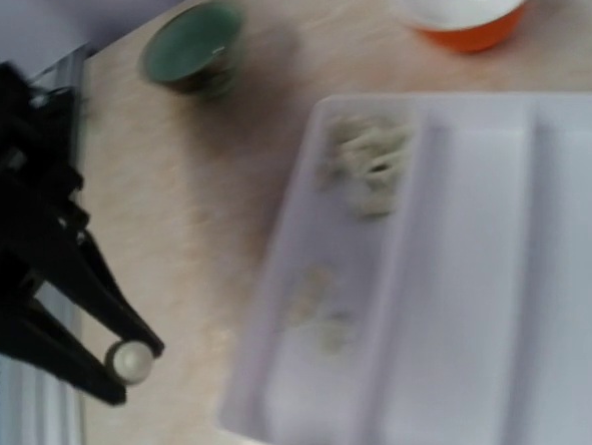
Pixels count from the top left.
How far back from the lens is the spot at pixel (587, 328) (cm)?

Approximately 27.3 cm

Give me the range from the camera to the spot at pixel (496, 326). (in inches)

Approximately 11.7 in

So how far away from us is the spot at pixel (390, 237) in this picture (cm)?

Approximately 35.9 cm

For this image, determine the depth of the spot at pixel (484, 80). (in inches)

Approximately 15.7 in

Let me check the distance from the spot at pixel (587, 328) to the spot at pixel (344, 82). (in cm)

Approximately 29.5 cm

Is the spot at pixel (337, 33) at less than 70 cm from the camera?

Yep

